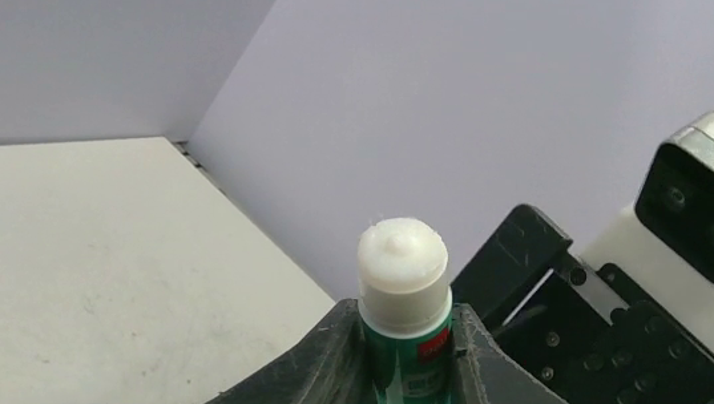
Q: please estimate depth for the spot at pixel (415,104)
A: Approx. 0.866 m
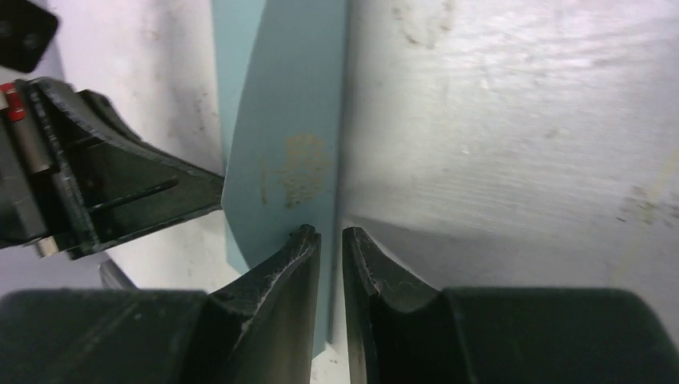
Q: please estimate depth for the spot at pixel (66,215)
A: Approx. 0.191 m
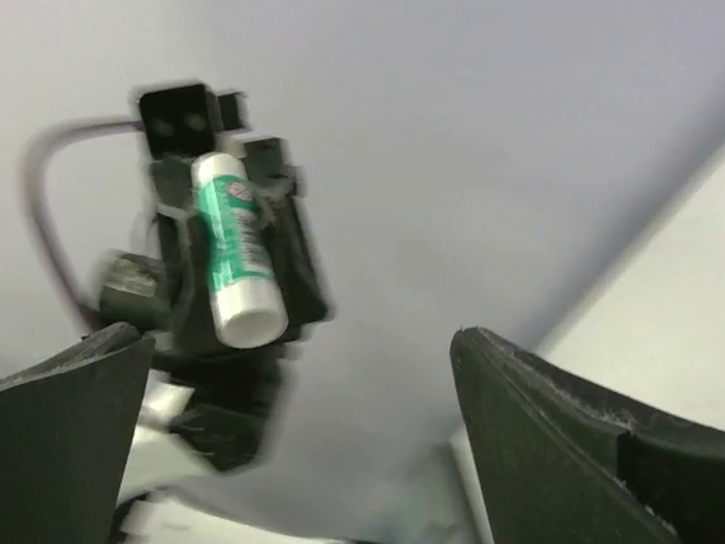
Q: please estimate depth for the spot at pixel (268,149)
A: Approx. 0.271 m
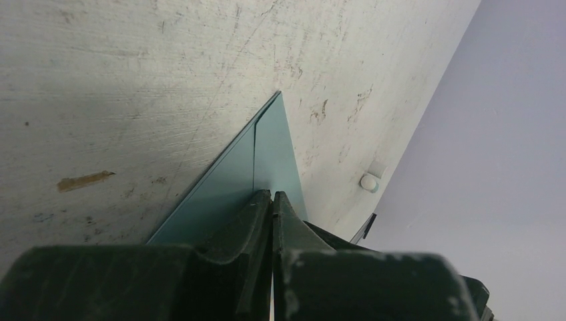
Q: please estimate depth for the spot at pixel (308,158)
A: Approx. 0.184 m
